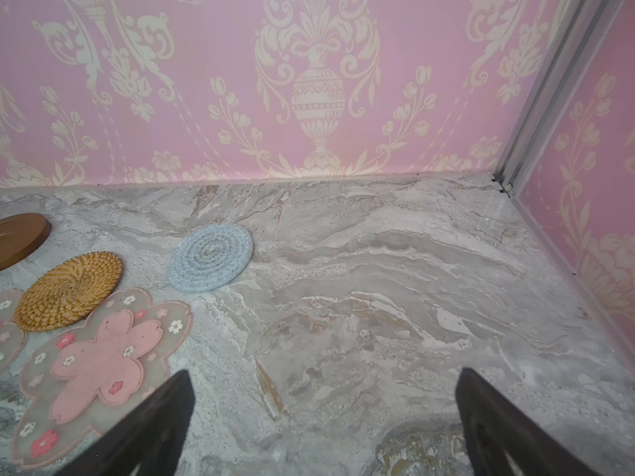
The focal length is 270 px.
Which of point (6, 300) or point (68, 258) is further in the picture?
point (68, 258)

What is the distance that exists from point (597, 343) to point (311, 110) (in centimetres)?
42.2

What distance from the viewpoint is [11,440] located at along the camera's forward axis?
22.7 cm

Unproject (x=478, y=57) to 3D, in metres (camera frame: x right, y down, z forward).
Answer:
(0.223, -0.233, 0.363)

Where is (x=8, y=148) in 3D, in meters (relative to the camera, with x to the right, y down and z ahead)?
(-0.541, -0.146, 0.471)

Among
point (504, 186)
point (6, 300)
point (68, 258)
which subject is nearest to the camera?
point (6, 300)

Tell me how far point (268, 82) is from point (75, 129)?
0.34m

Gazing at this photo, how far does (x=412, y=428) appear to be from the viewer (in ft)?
0.70

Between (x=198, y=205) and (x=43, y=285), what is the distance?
0.663 feet

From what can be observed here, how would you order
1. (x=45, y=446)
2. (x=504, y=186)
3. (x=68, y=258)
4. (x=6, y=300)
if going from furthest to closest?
1. (x=504, y=186)
2. (x=68, y=258)
3. (x=6, y=300)
4. (x=45, y=446)

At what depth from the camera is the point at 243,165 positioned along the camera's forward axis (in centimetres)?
48.1

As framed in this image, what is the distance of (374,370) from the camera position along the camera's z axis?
0.24 meters

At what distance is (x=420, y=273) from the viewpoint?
1.031 feet

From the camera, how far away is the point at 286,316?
0.942 ft

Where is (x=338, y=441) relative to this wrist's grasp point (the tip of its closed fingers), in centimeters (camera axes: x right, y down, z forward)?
(1.5, 10.0, 11.6)

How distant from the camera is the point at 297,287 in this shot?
12.24 inches

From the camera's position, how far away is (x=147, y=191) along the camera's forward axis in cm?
46.1

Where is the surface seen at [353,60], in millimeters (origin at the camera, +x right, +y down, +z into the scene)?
(50, -231, 368)

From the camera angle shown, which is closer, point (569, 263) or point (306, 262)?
point (306, 262)

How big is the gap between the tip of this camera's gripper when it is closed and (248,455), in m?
0.17

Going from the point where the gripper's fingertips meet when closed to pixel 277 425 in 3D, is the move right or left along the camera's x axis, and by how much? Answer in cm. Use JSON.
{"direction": "left", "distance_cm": 3.5}

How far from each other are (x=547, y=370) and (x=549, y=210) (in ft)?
0.86

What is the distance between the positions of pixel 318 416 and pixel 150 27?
469mm

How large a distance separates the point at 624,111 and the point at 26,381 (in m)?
0.67

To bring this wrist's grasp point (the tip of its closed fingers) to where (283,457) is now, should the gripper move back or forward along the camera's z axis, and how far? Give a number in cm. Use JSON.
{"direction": "forward", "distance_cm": 11.2}

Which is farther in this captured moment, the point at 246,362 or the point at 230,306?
the point at 230,306

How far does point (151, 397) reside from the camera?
0.267 ft
